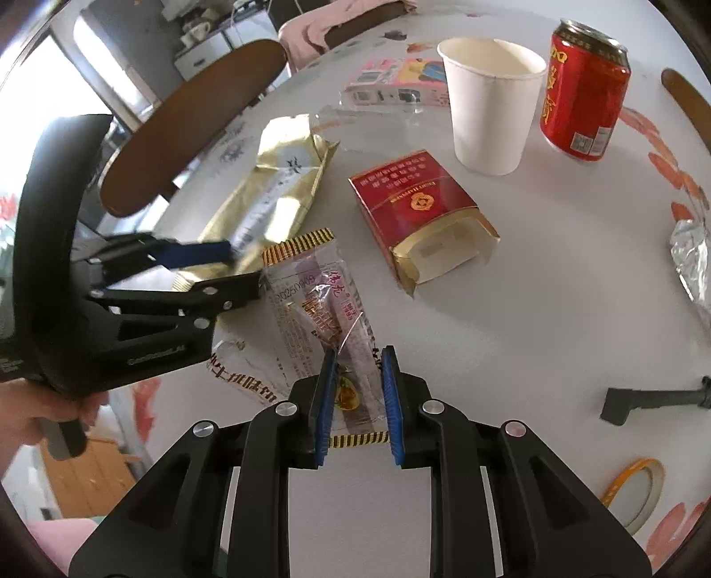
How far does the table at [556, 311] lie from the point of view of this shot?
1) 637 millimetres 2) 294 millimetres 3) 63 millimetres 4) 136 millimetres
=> 4
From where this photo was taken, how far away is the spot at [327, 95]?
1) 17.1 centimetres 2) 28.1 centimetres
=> 2
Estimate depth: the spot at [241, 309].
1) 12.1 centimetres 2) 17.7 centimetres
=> 2
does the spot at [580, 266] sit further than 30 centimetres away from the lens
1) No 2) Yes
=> 1
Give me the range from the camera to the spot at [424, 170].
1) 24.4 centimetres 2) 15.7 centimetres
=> 2
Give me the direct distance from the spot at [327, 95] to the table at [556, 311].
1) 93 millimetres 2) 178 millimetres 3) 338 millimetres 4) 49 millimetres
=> 3
